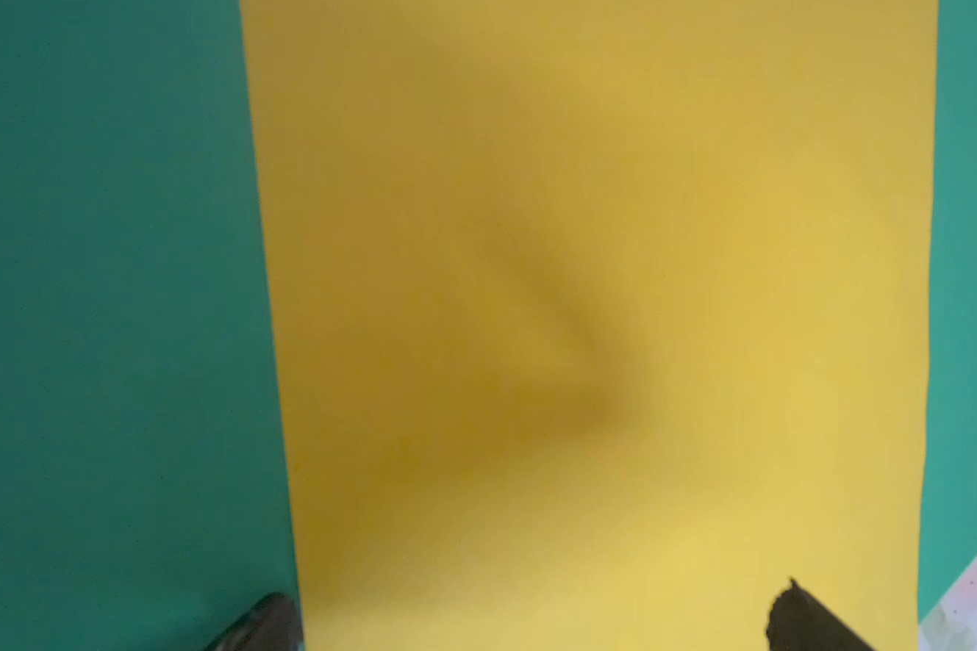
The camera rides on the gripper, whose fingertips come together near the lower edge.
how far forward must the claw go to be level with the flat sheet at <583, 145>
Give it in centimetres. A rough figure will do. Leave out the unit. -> 6
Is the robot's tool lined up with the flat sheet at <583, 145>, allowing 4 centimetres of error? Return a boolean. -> False
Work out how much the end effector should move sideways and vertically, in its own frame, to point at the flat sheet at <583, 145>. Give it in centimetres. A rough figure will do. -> 1 to the right, then 7 up
